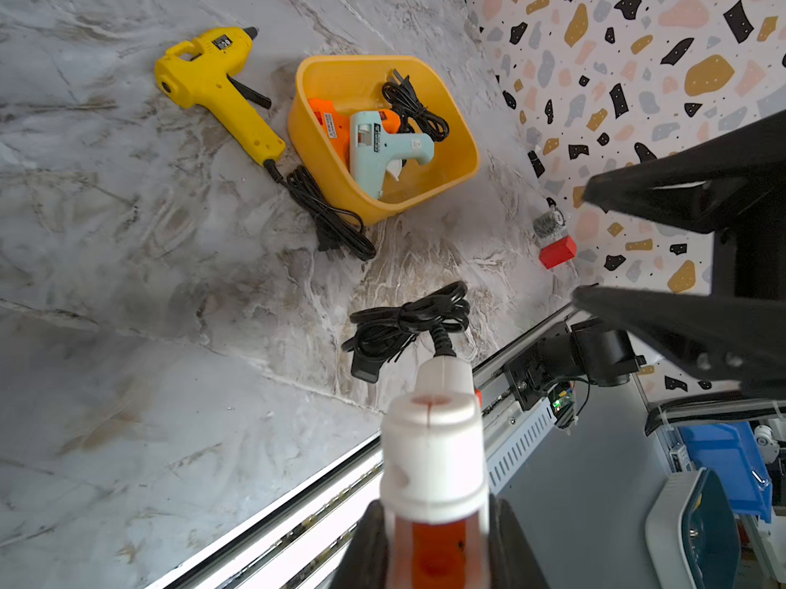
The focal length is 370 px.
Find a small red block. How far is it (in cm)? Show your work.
Position in the image: (556, 251)
Opposite edges: (541, 262), (575, 244)
Apparent size = √((575 − 541)² + (262 − 244)²) = 38 px
Real size ≈ 6.5 cm
Depth = focal length × real size / apparent size = 370 × 6.5 / 38 = 63.3 cm
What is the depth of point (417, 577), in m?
0.07
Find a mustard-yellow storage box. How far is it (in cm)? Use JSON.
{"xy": [313, 141], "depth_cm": 35.4}
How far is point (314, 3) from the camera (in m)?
0.47
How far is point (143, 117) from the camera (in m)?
0.30
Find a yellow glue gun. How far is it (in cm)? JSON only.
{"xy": [218, 80], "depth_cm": 33.0}
